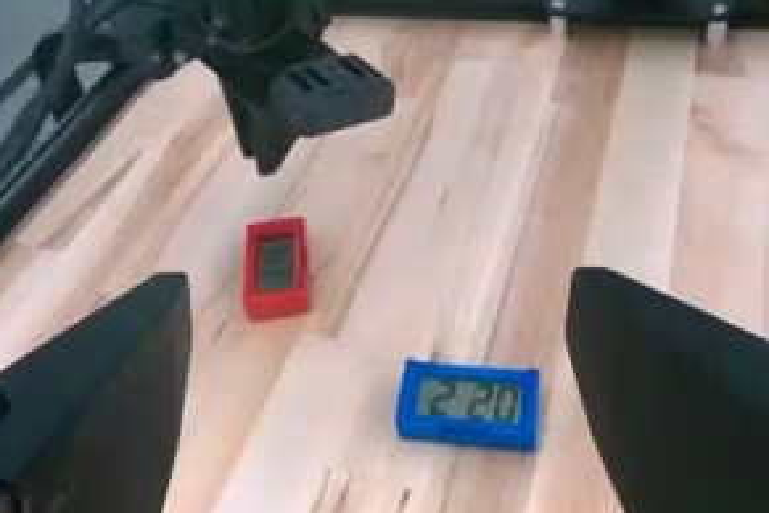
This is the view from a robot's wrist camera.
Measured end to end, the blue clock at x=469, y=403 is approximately 62 mm.
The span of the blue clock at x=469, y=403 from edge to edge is 35 mm.
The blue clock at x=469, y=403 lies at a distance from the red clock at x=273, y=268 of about 143 mm.
